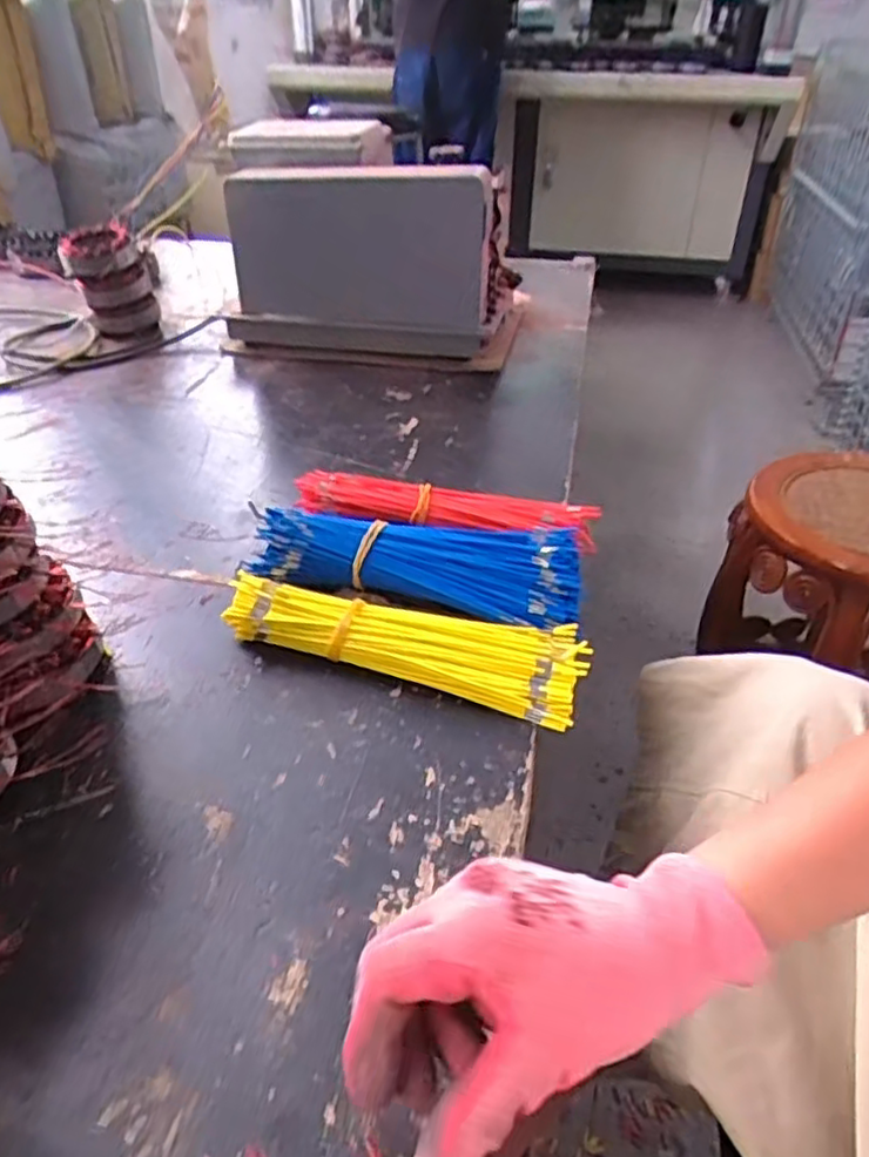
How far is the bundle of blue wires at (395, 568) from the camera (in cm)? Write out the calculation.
Endpoints: (251, 557), (582, 583)
Real span ~ 24.6 cm
Span in the image = sqrt((582 - 251)**2 + (583 - 557)**2) = 332 px
Focal length ~ 770 px
Depth = focal length * real span / span in the image = 770 * 24.6 / 332 = 57.1 cm
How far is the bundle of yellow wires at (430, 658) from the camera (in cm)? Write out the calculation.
Endpoints: (233, 581), (580, 680)
Real span ~ 24.3 cm
Span in the image = sqrt((580 - 233)**2 + (680 - 581)**2) = 361 px
Depth = focal length * real span / span in the image = 770 * 24.3 / 361 = 51.8 cm
